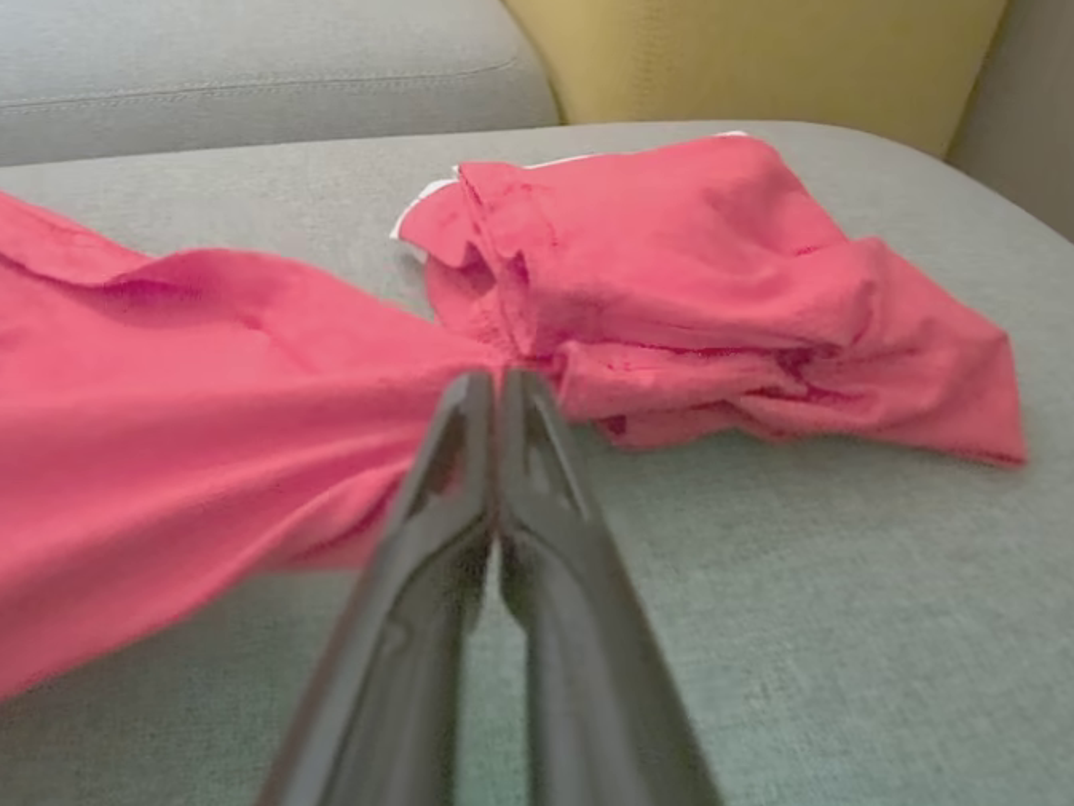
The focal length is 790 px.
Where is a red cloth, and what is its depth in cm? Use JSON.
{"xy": [651, 267], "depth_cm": 20.8}
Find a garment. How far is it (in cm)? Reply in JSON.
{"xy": [83, 426], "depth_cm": 15.1}
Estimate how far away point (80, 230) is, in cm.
27.1
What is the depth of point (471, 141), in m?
0.42
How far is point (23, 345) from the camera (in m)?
0.23
